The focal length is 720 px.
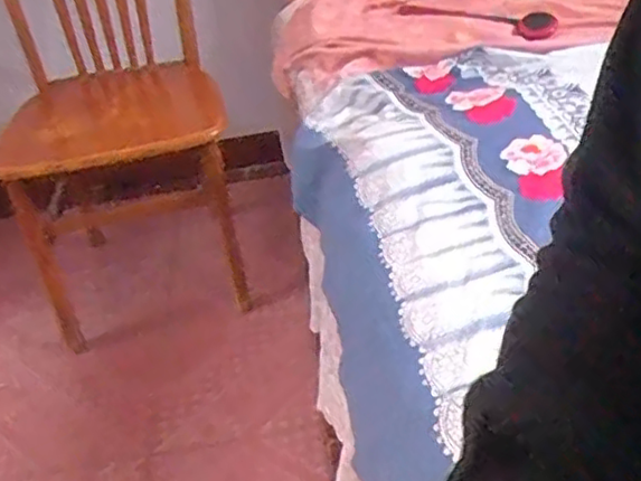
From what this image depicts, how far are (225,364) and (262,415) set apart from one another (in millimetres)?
150

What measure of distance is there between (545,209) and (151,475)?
78.6cm

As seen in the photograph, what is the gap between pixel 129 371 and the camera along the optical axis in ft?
4.624

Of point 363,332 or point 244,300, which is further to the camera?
point 244,300

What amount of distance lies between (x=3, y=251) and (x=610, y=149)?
5.498 ft

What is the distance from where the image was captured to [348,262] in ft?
2.977

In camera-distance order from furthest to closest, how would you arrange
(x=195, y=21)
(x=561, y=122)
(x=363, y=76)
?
(x=195, y=21) → (x=363, y=76) → (x=561, y=122)

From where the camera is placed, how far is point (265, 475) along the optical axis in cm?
119.4

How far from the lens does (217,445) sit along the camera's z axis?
4.163 ft

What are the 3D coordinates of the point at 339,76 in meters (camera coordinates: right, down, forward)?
(0.032, -0.271, 1.194)

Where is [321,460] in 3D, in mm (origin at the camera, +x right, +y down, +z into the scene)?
(3, 365, 1215)

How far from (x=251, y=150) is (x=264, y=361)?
647 millimetres

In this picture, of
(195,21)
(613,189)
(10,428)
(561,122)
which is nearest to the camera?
(613,189)

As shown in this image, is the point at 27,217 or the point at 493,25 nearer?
the point at 493,25

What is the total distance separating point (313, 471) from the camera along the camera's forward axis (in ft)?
3.897

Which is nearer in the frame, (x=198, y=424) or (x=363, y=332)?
(x=363, y=332)

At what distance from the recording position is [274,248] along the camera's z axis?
5.424ft

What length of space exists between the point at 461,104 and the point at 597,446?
76.4 centimetres

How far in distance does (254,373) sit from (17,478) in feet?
1.405

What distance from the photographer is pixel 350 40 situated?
130.4cm

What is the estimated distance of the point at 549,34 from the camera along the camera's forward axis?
1310 mm

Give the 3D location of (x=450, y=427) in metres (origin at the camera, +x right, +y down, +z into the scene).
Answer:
(0.114, 0.165, 0.635)

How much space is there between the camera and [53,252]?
158.6 cm
